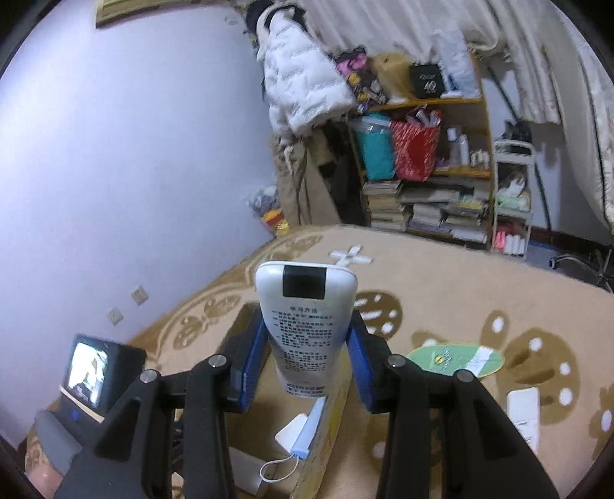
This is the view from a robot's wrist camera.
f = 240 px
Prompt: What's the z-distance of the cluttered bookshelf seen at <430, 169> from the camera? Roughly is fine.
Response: approximately 86 centimeters

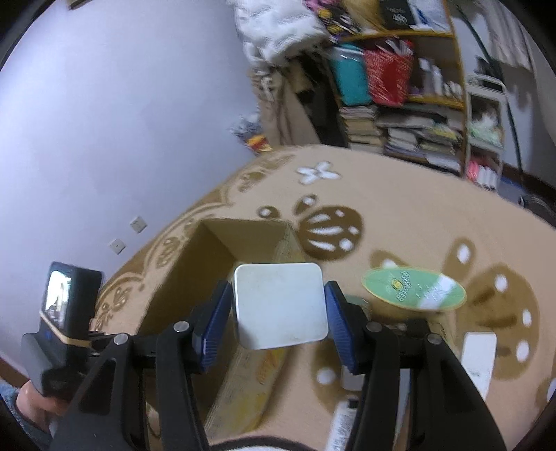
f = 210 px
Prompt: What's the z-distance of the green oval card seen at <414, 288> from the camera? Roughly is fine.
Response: approximately 22 centimeters

